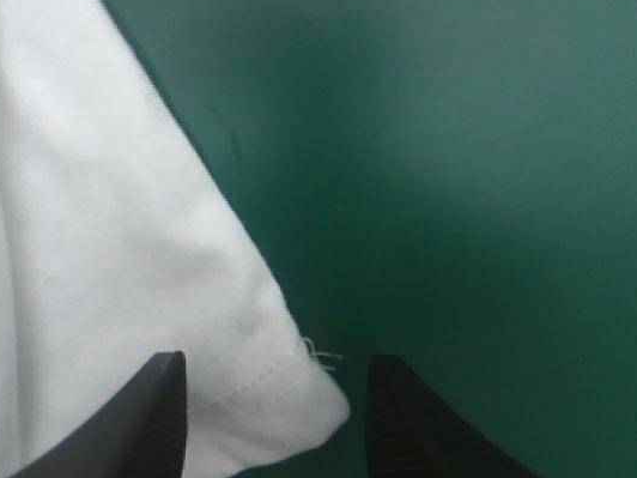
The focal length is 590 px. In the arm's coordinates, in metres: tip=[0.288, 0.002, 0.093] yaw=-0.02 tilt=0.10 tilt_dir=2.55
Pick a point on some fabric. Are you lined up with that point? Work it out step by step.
Fabric: at (67, 244)
Going straight down, the gripper lands at: (278, 378)
Gap right in the image ≈ -0.047 m
Gap up in the image ≈ 0.027 m
Image right, in the arm's axes = (cos(yaw), sin(yaw)) = (cos(-0.02), sin(-0.02)) = (1.000, -0.020)
Image up, in the arm's axes = (-sin(yaw), cos(yaw)) = (0.020, 1.000)
Move = gap right × image right + gap up × image up = -0.047 × (1.000, -0.020) + 0.027 × (0.020, 1.000) = (-0.046, 0.028) m
New position = tip + move = (0.288, 0.002) + (-0.046, 0.028) = (0.242, 0.030) m
Distance to move = √((-0.046)² + 0.028²) = 0.054 m
Lined up (within 0.02 m)? 0.054 ≥ 0.02, so no
